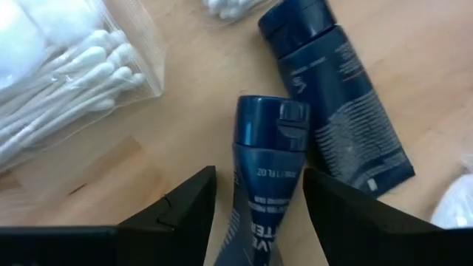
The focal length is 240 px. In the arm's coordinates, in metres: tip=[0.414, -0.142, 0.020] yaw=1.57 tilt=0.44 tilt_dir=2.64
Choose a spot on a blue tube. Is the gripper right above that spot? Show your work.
Blue tube: at (271, 120)
Going straight down, the gripper lands at: (260, 177)
Gap right in the image ~ -0.004 m
Gap up in the image ~ 0.023 m
Image right, in the arm's axes = (cos(yaw), sin(yaw)) = (cos(1.57), sin(1.57)) = (0.001, 1.000)
Image up, in the arm's axes = (-sin(yaw), cos(yaw)) = (-1.000, 0.001)
Move = gap right * image right + gap up * image up = -0.004 * (0.001, 1.000) + 0.023 * (-1.000, 0.001) = (-0.023, -0.004) m
Target = tip + move = (0.414, -0.142) + (-0.023, -0.004) = (0.391, -0.146) m
Distance to move = sqrt((-0.023)**2 + (-0.004)**2) = 0.023 m
Lined up (within 0.02 m)? 0.023 >= 0.02, so no
